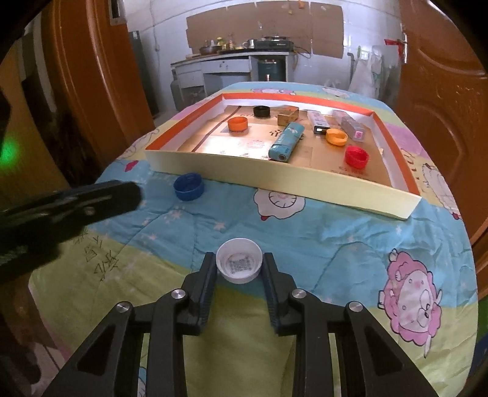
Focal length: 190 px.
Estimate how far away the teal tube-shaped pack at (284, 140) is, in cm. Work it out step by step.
Real size ≈ 2.3 cm
Edges: (278, 137), (295, 147)
Apparent size = √((295 - 278)² + (147 - 137)²) = 20 px
Distance = focal length · real size / apparent size = 190 · 2.3 / 20 = 21.8 cm
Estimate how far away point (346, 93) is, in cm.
43.4
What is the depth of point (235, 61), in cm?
128.2
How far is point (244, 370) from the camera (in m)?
0.080
